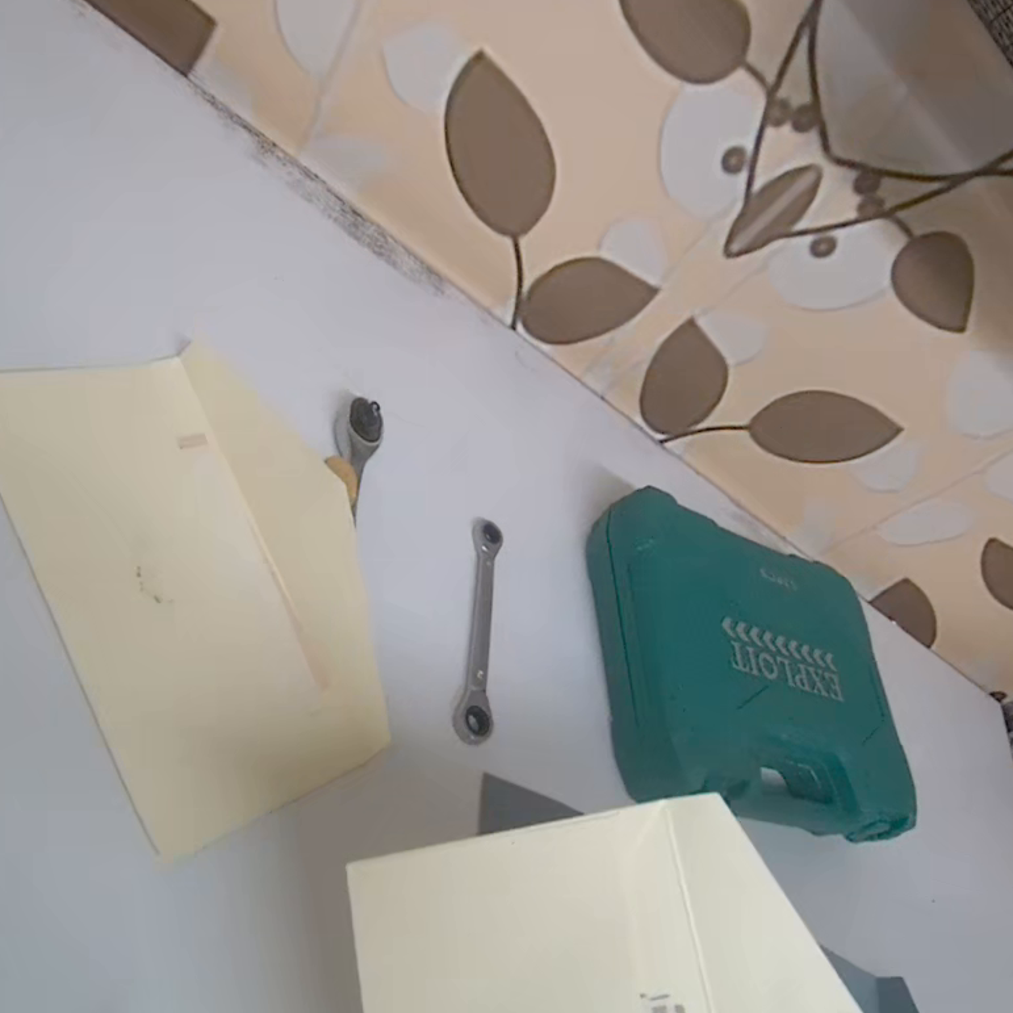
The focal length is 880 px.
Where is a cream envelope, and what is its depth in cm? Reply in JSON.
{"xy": [183, 527], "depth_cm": 42.3}
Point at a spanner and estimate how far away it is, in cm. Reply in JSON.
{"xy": [472, 718], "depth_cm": 47.7}
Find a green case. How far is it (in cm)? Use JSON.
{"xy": [735, 631], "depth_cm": 56.7}
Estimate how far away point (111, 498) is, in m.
0.408
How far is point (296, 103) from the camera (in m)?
0.591
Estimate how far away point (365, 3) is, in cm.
54.2
